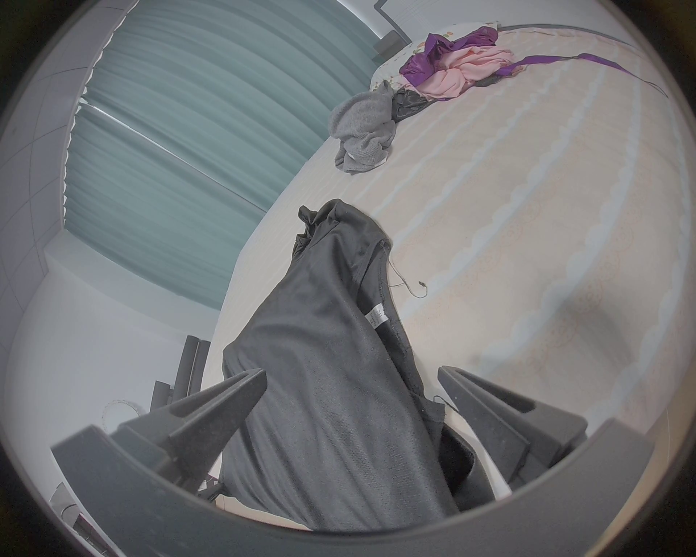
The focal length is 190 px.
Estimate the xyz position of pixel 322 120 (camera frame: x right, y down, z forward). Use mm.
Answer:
(-188, -1188, 1145)

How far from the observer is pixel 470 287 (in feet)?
0.431

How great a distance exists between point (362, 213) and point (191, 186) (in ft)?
5.859

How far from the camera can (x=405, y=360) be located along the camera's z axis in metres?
0.139

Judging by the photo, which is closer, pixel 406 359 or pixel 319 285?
pixel 406 359

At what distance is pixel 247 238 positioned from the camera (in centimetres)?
168.4

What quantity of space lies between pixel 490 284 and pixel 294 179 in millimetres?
1210

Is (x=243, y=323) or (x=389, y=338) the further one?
(x=243, y=323)

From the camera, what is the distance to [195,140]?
0.979 m

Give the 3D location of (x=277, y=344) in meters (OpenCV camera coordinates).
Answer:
(-0.115, 0.107, 0.289)

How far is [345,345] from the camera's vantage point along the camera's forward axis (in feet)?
0.616

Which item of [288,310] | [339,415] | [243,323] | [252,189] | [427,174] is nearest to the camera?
[339,415]

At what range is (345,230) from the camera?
289 millimetres

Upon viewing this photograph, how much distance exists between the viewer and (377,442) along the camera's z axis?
113 mm

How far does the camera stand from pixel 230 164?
120.1 centimetres

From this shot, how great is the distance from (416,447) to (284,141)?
1.682 meters

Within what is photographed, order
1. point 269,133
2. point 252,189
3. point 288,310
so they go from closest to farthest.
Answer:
1. point 288,310
2. point 269,133
3. point 252,189

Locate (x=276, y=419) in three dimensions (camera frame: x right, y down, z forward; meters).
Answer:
(-0.102, 0.201, 0.222)

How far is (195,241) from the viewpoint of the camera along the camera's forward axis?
155.0 centimetres

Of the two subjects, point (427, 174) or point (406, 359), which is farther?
point (427, 174)

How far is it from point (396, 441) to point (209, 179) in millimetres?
1876

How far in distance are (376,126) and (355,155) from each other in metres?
0.098

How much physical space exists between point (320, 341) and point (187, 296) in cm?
269.0
